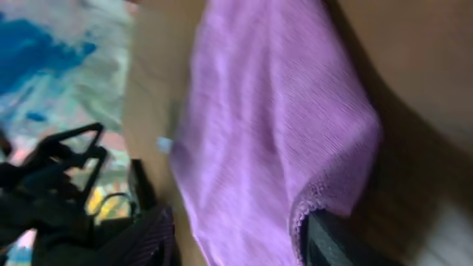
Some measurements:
> Should the hand be moved left or right to match up with the purple cloth located at column 270, row 56?
right
> What is the forward (approach-axis) distance from the jaw tips to the purple cloth located at column 270, row 56 (cm)?
11.1 centimetres
> Along the hand's up/down axis, how far is the purple cloth located at column 270, row 56 from the gripper's pointing line (cm)?
4.9 centimetres up
